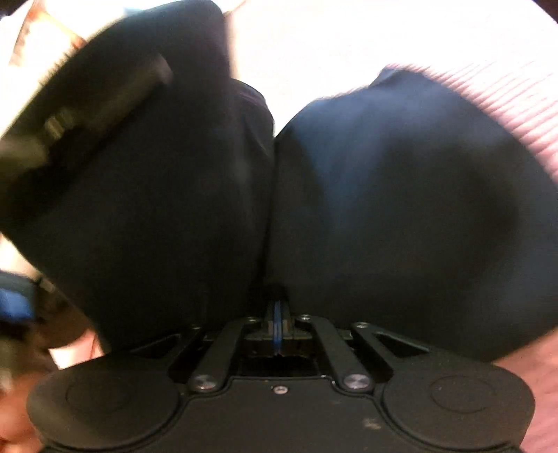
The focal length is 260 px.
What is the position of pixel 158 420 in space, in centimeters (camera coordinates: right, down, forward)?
(-2.7, 3.8, 4.2)

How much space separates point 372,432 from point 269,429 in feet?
0.070

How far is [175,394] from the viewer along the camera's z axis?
51mm

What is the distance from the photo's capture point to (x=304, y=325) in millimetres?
100

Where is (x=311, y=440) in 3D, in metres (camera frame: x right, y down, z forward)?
(0.006, 0.038, 0.040)

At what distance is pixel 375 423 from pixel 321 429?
0.46 inches

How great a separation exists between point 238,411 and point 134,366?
0.035 metres

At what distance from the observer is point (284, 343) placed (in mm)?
93

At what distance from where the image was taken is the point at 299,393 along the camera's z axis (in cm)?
5.5

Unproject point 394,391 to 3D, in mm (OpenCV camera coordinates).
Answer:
(27, 35, 52)

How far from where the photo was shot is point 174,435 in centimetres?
4.0

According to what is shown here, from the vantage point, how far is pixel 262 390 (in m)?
0.056

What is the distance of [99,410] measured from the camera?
0.040 metres

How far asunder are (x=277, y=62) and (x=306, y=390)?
828 mm

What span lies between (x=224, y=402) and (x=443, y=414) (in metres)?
0.051

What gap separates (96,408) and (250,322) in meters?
0.066

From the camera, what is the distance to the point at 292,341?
0.093m

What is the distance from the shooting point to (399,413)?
0.044m
